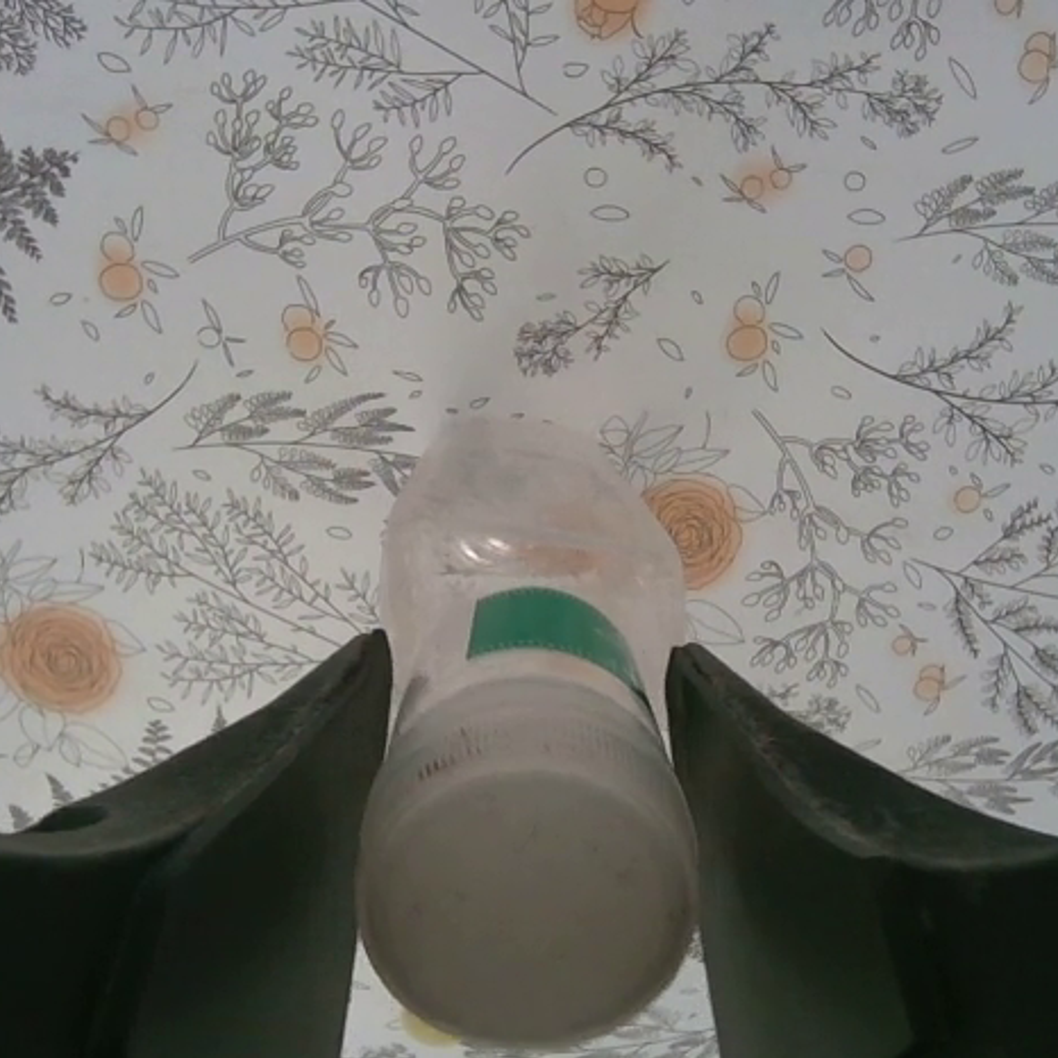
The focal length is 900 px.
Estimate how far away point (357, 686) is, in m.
0.121
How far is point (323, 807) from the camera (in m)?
0.103
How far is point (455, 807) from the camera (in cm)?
10.2
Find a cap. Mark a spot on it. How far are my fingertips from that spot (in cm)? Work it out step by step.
Where the fingertips would meet: pixel (527, 656), depth ≈ 14.9 cm
Cap: pixel (525, 868), depth ≈ 10.4 cm
Forward = object depth - fingertip depth = 10.4 - 14.9 = -4.5 cm
Right of the fingertips ≈ 0.0 cm
Down from the fingertips ≈ 1.9 cm
Total distance = √(forward² + right² + down²) = √((-4.5)² + 0.0² + 1.9²) = 4.9 cm
